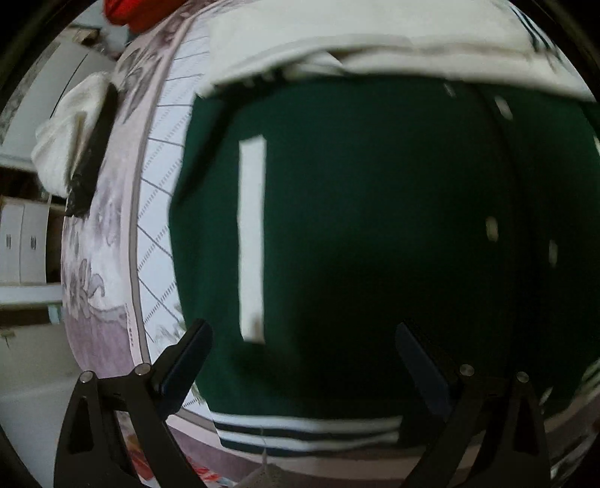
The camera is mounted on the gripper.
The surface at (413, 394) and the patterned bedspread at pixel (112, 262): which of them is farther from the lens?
The patterned bedspread at pixel (112, 262) is farther.
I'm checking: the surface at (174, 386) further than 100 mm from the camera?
No.
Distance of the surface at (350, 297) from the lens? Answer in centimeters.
13.7 cm or so.
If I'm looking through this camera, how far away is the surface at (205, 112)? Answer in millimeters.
The camera is 175 mm from the surface at (205, 112).
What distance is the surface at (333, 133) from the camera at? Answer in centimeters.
Close to 14.3 cm.
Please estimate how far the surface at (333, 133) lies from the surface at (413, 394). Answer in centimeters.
Straight line: 18.4 cm.
